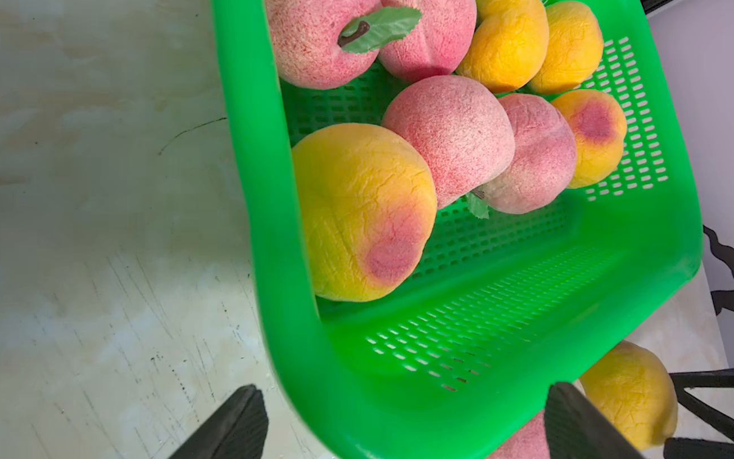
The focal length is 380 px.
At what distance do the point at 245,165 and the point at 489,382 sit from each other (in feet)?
0.41

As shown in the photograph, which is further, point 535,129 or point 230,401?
point 535,129

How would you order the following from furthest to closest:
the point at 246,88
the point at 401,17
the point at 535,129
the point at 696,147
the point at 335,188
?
the point at 696,147
the point at 535,129
the point at 401,17
the point at 335,188
the point at 246,88

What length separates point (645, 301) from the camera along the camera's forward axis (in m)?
0.24

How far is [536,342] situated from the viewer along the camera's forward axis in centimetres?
18.7

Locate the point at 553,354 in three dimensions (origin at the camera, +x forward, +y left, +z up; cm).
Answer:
(17.9, -9.0, -5.6)

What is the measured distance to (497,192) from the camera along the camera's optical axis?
245 mm

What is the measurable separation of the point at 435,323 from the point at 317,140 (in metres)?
0.11

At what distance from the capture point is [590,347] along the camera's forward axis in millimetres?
192

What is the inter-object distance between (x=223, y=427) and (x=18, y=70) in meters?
0.16

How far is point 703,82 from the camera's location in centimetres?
57.6

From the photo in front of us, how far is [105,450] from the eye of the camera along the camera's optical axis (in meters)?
0.16

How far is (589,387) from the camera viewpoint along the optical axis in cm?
27.5

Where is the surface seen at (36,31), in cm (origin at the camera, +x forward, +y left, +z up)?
(16.2, 13.6, 7.7)

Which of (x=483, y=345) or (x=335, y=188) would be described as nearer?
(x=335, y=188)

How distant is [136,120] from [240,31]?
9.4 centimetres

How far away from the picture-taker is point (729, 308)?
22.97 inches

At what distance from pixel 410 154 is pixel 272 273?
79mm

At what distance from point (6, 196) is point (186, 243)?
0.06m

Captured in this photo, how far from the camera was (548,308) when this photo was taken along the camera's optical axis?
0.713 ft

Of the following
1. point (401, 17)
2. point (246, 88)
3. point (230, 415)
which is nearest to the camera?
point (230, 415)

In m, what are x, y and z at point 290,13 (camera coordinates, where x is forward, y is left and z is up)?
(0.156, 0.032, 0.085)

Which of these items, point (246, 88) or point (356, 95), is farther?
point (356, 95)
